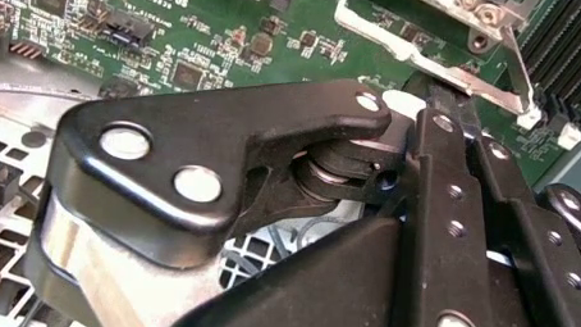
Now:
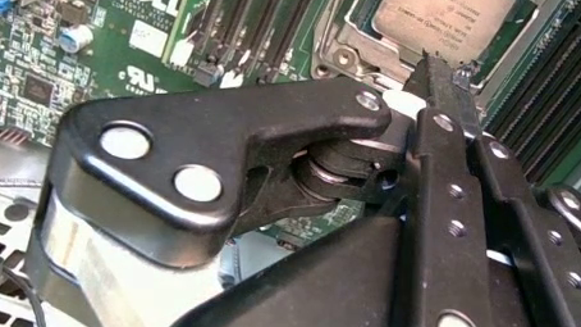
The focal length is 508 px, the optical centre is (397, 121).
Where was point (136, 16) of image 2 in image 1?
out of view
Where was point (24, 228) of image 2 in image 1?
[41, 157]
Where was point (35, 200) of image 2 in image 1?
[51, 127]
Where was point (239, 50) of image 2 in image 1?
out of view
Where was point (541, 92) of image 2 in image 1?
out of view
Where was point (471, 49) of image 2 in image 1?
out of view
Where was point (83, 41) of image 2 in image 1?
out of view
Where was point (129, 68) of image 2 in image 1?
out of view
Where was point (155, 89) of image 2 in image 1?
out of view
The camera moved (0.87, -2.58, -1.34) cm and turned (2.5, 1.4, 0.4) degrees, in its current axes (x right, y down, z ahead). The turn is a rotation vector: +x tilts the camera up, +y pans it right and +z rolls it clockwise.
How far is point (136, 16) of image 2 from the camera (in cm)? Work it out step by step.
In image 1: out of view, so can't triangulate
Depth by eye ≈ 19.5 cm
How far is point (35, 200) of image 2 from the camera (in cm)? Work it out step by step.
In image 1: (51, 127)
Lens distortion: small
Without the rotation = (51, 127) rotated by (-2.5, -1.4, -0.4) degrees = (32, 152)
Disparity in y = 152 − 200 = -48 px
Pixels from centre = 152 − 121 = 31 px
Depth = (focal length × move down − pixels from centre × move ahead) ÷ disparity = (508 × (-2.58) − 31 × (-1.34)) ÷ (-48) = (-1310.64 − (-41.54)) ÷ (-48) = -1269.1 ÷ (-48) = 26.4 cm
